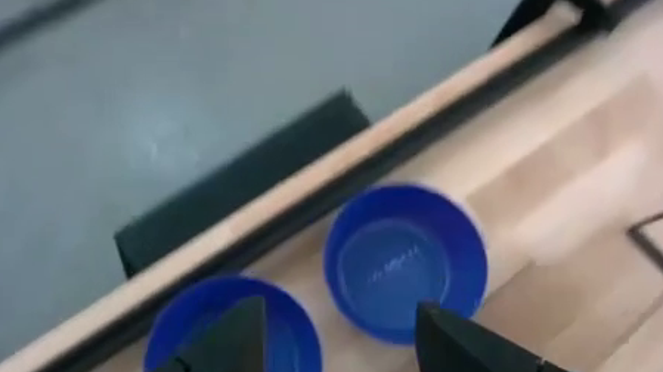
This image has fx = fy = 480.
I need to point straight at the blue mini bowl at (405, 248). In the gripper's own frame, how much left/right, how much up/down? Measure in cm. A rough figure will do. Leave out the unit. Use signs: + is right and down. (7, 9)
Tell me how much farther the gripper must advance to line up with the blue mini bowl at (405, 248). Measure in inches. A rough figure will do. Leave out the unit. 10
